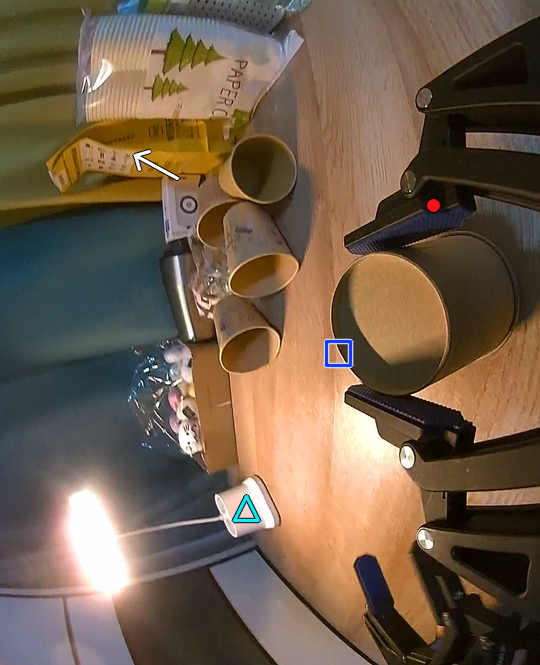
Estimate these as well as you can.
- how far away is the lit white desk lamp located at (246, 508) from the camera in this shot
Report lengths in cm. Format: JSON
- {"value_cm": 46.6}
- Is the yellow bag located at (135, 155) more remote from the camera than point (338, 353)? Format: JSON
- {"value": true}
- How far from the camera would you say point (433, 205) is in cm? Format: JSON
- {"value_cm": 6.7}
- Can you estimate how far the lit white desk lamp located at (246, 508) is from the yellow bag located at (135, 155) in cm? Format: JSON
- {"value_cm": 59.1}
